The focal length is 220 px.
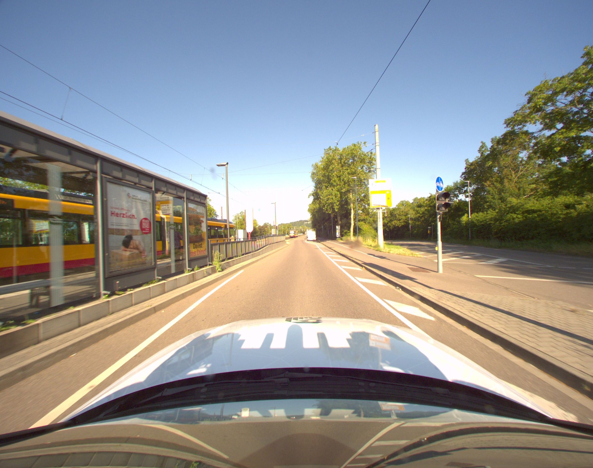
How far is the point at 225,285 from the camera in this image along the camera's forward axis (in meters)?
6.81

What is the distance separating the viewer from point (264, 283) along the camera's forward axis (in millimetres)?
7064

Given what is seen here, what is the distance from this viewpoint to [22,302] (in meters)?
3.82

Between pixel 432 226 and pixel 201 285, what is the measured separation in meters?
64.5

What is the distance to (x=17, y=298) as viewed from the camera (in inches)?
162

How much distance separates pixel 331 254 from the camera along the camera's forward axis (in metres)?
17.3

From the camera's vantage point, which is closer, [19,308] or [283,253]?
[19,308]

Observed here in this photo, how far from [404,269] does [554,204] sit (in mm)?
21523

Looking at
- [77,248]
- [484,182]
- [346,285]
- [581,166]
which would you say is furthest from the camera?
[484,182]

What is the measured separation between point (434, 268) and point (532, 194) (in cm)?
4262

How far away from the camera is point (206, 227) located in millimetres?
8072

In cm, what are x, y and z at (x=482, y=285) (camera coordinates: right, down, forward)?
(520, 149, 635)

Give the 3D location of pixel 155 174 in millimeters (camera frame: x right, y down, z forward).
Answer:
(-3814, -1507, 5826)

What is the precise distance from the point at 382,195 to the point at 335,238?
92.1ft

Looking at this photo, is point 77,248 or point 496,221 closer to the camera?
point 77,248

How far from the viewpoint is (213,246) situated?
8.53m

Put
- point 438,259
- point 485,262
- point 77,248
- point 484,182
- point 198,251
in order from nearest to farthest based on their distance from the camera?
point 198,251
point 77,248
point 485,262
point 438,259
point 484,182

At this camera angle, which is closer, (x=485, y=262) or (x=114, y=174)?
(x=114, y=174)

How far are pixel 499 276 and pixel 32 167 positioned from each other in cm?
1305

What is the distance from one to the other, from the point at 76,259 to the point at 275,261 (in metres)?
8.73

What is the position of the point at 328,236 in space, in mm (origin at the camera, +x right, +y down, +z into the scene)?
(8409, 1045, 67410)

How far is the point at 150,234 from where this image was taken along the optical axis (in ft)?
17.3

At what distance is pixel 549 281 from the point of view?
22.4 feet
